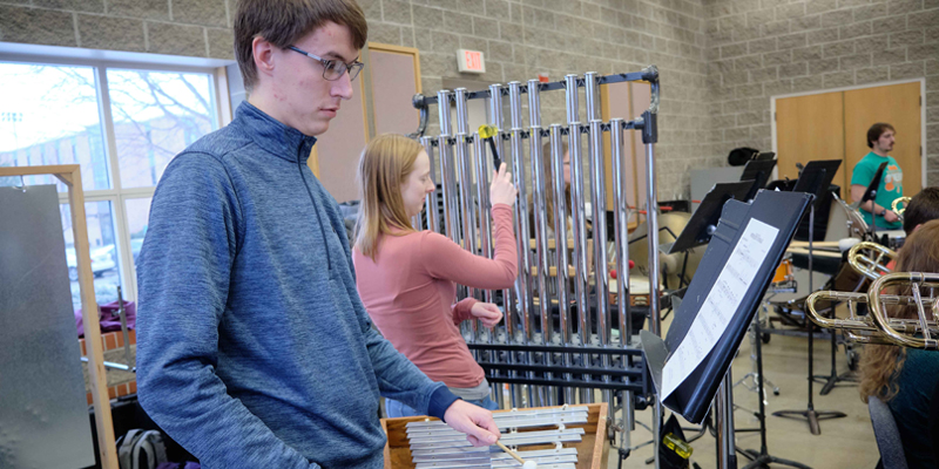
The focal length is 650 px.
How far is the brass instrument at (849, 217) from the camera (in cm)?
406.6
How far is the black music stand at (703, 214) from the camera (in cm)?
243.2
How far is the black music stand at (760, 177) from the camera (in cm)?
296.0
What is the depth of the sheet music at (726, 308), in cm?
98.7
